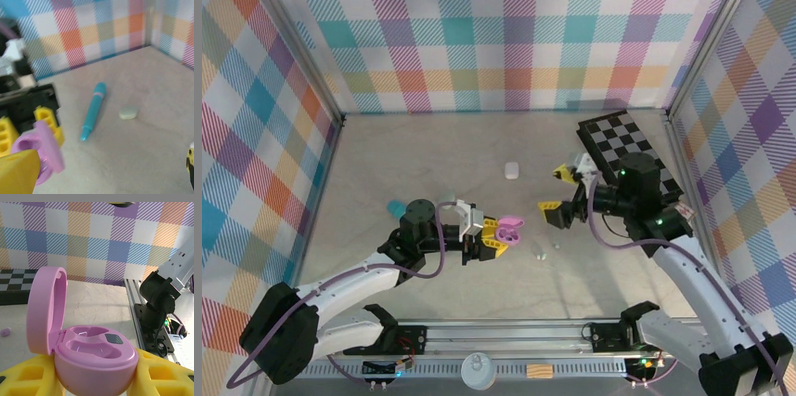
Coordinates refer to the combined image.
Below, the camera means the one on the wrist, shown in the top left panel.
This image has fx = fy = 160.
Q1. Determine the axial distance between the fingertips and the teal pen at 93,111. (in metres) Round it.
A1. 0.36 metres

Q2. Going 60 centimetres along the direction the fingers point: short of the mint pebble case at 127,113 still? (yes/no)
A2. No

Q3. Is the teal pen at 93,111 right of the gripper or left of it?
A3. Left

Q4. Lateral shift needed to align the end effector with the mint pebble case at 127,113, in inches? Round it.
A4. 2 inches to the right

